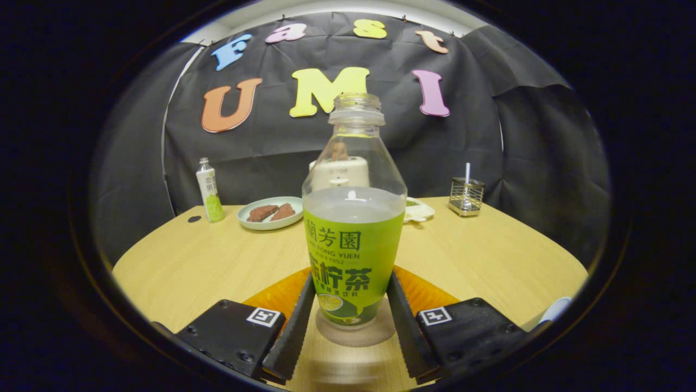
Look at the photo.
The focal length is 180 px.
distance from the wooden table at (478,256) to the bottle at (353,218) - 30 cm
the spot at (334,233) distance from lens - 8 cm
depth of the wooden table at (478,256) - 24 cm
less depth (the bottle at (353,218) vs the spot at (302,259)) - the bottle at (353,218)
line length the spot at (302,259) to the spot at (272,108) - 67 cm
